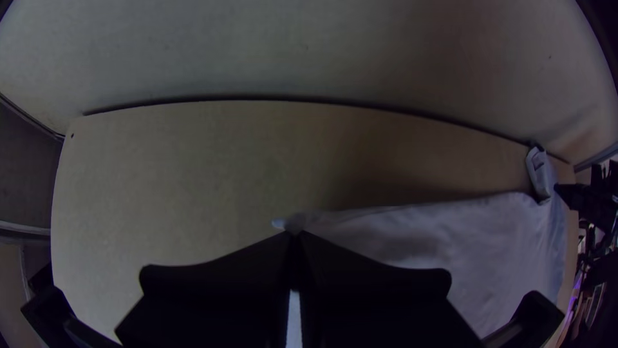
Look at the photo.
Q: Quick one: the surface at <197, 97> nearer the lens than the surface at <407, 246>? (yes/no)
A: no
Q: What is the depth value of the surface at <217, 160>?
A: 0.187 m
Q: From this vantage point, how far off is the surface at <295, 28>?
A: 0.140 m
Q: Give the depth of the surface at <345, 143> relative to the camera.
A: 0.199 m
Q: camera to the surface at <139, 87> distance pls
A: 0.191 m
Q: Give me the depth of the surface at <177, 20>.
A: 0.121 m
Q: Using depth, how far is the surface at <197, 97> from the surface at <295, 28>?
A: 0.139 m
